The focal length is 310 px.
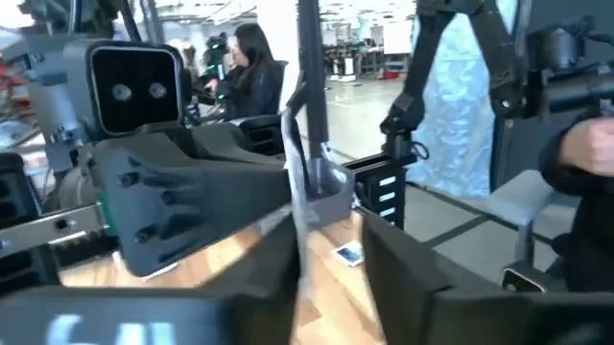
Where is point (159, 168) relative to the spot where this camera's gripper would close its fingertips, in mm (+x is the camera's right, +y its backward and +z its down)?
(-72, -18, -22)

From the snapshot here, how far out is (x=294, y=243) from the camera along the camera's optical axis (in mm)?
82

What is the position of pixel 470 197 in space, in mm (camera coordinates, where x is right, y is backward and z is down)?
(1267, -2431, 176)

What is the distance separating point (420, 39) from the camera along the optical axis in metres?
0.736

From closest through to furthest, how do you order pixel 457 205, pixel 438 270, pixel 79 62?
pixel 438 270 < pixel 79 62 < pixel 457 205

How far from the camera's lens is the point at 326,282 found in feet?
1.468

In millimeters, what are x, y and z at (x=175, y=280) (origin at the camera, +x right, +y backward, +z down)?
(-211, -485, 165)

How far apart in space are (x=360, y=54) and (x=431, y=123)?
6.715ft

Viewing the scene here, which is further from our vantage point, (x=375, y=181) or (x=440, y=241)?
(x=440, y=241)

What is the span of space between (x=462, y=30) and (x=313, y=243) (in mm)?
2077

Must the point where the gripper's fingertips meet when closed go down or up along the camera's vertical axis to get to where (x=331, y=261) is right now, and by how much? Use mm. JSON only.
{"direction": "down", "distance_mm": 117}

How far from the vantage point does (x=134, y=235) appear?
134mm

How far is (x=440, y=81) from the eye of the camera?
2.263 meters

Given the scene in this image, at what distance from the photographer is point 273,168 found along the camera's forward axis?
0.114 m

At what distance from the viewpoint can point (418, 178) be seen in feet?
9.076

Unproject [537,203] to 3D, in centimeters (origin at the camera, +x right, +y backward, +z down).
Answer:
(47.7, -64.2, 5.9)

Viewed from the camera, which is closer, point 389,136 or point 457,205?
point 389,136

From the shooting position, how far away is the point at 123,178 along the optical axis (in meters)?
0.130

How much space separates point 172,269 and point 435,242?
179.9 centimetres

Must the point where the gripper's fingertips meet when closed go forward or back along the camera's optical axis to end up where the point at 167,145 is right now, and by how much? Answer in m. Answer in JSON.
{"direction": "forward", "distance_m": 0.032}

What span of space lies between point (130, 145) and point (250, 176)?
5.9 centimetres

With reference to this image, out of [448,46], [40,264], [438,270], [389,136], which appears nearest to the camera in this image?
[438,270]

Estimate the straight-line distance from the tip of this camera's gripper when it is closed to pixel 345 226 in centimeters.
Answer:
49.4

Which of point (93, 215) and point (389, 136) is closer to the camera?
point (93, 215)

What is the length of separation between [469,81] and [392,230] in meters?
2.380

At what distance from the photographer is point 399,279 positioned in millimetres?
75

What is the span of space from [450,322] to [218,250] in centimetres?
54.6
